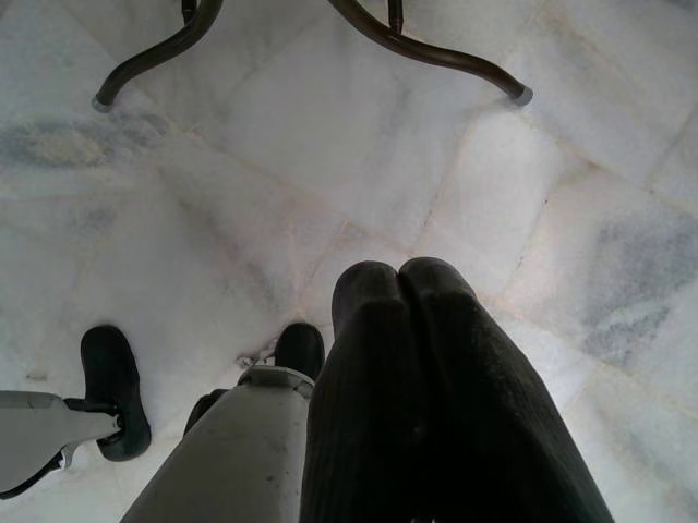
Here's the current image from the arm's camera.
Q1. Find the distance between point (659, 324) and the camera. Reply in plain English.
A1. From the lens, point (659, 324) is about 24.3 in away.

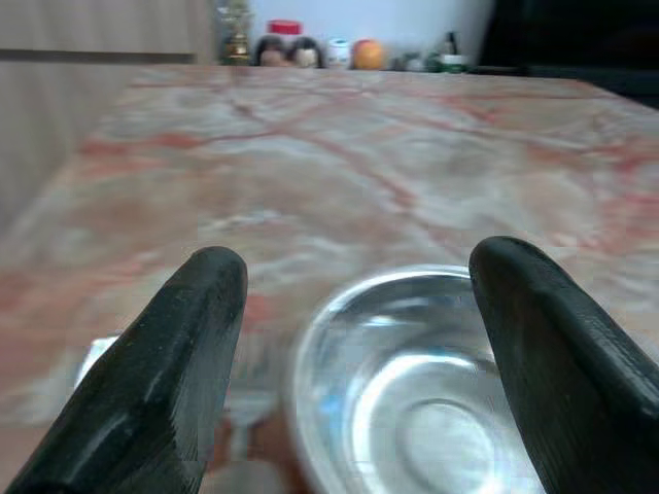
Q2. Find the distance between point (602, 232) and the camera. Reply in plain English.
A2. From the lens, point (602, 232) is about 13.4 in away.

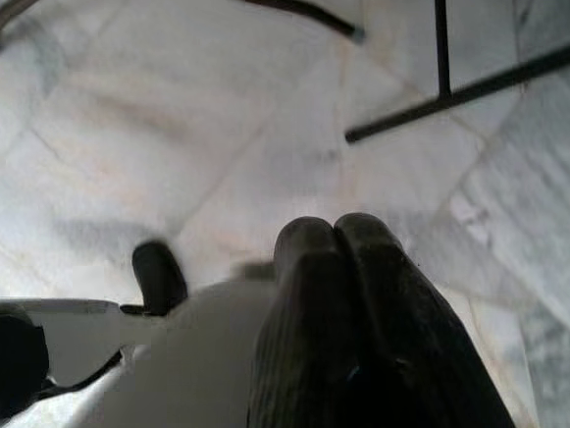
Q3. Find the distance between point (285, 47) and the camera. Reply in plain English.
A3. From the lens, point (285, 47) is about 24.4 in away.

